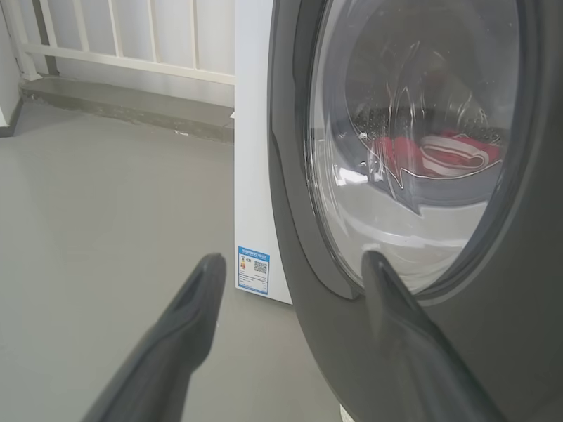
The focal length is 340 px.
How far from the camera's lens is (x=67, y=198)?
1060 millimetres

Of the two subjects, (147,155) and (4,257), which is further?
(147,155)

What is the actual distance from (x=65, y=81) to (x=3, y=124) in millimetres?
434

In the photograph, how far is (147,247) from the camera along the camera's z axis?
87.9 cm

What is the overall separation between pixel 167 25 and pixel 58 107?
31.27 inches

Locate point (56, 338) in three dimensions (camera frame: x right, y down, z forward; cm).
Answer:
(-42.6, 24.2, 63.4)

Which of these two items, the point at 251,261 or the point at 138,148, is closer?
the point at 251,261

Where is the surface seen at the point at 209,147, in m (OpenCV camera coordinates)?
(-0.298, -0.258, 1.445)

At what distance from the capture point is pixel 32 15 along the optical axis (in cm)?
156.1

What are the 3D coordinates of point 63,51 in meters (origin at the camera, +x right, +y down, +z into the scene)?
(-0.992, -0.727, 1.592)

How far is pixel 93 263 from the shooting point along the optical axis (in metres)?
0.818

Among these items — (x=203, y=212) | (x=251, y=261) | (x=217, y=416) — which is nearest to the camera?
(x=217, y=416)

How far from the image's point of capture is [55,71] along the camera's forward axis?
5.737ft

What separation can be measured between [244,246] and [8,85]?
1.527 metres

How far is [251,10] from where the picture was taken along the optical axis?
466 mm

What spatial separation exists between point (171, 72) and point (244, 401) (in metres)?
1.394

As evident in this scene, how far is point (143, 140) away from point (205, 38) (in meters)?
0.487

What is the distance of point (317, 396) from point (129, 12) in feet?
5.166

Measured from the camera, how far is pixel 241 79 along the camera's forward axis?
20.31 inches

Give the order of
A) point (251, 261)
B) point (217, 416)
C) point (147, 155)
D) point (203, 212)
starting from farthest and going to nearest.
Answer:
point (147, 155)
point (203, 212)
point (251, 261)
point (217, 416)

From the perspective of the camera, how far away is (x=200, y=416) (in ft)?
1.734

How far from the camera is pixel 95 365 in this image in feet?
1.942

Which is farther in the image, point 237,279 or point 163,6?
point 163,6
